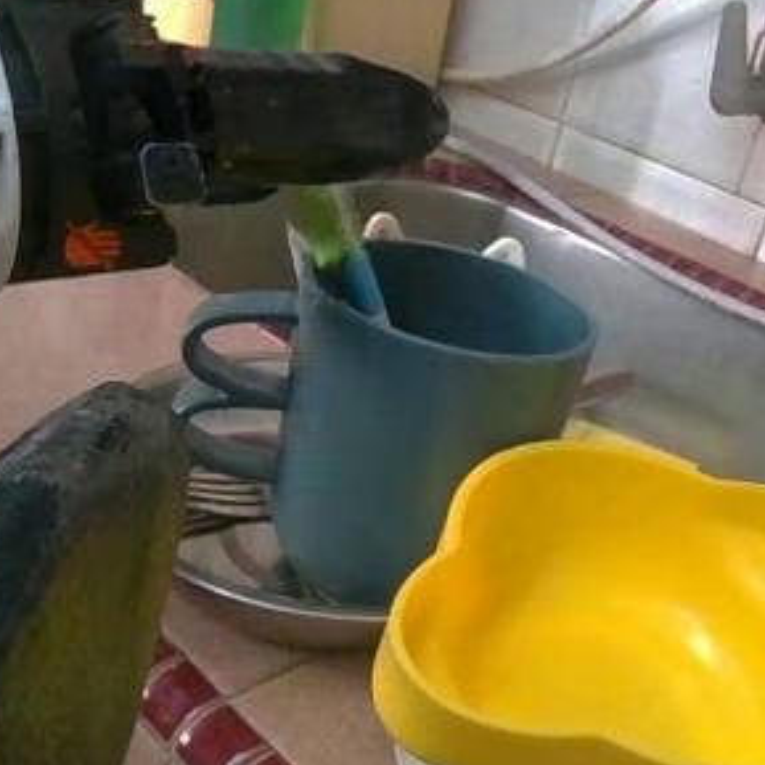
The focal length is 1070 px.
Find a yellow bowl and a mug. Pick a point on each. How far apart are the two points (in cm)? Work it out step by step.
Yellow bowl: pixel (641, 641), depth: about 28.3 cm
Mug: pixel (414, 406), depth: about 27.1 cm
Offset in the image plane: about 8.7 cm
Depth offset = 28.3 - 27.1 = 1.2 cm
Distance = sqrt(offset in the image plane^2 + depth offset^2) = sqrt(8.7^2 + 1.2^2) = 8.8 cm
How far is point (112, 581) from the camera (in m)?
0.077
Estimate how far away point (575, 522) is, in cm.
28.9
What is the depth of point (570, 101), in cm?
84.2
